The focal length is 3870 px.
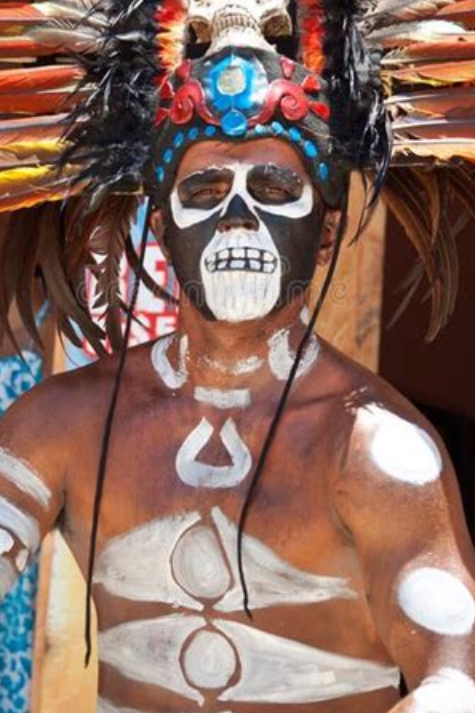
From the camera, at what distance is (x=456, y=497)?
501cm

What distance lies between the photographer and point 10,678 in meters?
8.04

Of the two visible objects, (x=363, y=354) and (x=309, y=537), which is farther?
(x=363, y=354)

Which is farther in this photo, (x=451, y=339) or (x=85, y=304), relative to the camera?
(x=451, y=339)

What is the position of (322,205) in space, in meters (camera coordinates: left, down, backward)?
(-0.11, -0.20, -5.23)

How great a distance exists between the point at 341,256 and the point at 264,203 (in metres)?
1.61

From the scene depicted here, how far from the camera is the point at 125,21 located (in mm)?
5276

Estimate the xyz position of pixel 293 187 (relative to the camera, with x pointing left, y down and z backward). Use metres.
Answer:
(-0.07, -0.22, -5.13)

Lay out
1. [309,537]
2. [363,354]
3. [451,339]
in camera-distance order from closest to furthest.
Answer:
[309,537] < [363,354] < [451,339]

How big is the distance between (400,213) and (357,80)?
0.51 metres

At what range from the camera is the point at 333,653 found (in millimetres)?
5053

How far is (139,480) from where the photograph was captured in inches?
204

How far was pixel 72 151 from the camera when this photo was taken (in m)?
5.30

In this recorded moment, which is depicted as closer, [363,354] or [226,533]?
[226,533]

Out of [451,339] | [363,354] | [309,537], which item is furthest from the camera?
[451,339]

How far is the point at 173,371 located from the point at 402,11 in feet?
1.93

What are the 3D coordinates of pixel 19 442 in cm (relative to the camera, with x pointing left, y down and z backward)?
(30, 12, -530)

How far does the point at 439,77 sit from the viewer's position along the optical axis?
5210 millimetres

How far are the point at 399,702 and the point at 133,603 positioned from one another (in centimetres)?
58

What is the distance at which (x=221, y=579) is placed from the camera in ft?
16.6

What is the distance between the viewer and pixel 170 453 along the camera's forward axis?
519 centimetres

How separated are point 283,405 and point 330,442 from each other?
11cm

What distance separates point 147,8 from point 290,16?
205 mm
